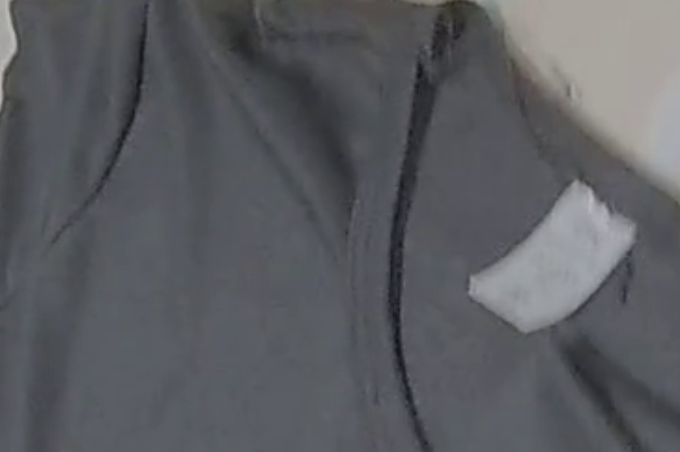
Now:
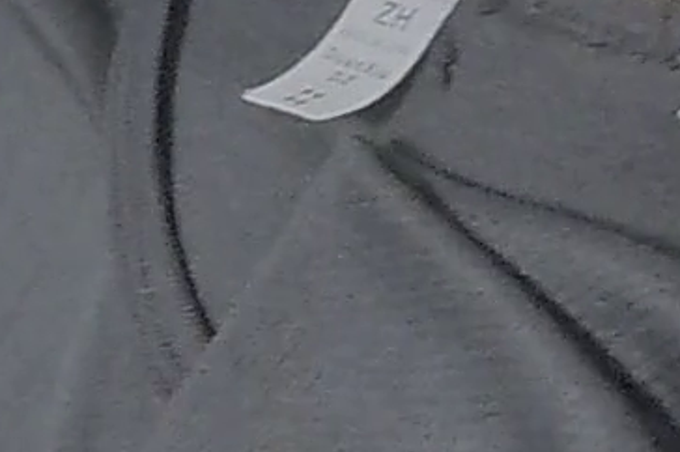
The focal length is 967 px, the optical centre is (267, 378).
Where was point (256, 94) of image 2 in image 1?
[477, 284]
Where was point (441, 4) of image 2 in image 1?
[624, 232]
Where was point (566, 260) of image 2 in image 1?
out of view
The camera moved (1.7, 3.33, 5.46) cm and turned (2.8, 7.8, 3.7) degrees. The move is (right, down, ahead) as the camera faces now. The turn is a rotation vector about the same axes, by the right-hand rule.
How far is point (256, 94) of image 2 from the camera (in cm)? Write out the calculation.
In image 1: (477, 284)
Lens distortion: small
With the camera's turn undone = (477, 284) rotated by (-2.8, -7.8, -3.7) degrees = (337, 324)
Disparity in y = 324 − 94 = 230 px
Pixels from centre = 324 − 378 = -54 px
Depth = (focal length × move down − pixels from centre × move ahead) ÷ disparity = (967 × 3.33 − (-54) × 5.46) ÷ 230 = (3220.11 − (-294.84)) ÷ 230 = 3514.95 ÷ 230 = 15.3 cm
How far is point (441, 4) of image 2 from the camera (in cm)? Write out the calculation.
In image 1: (624, 232)
Lens distortion: too large to triangulate
Depth ≈ 13.6 cm
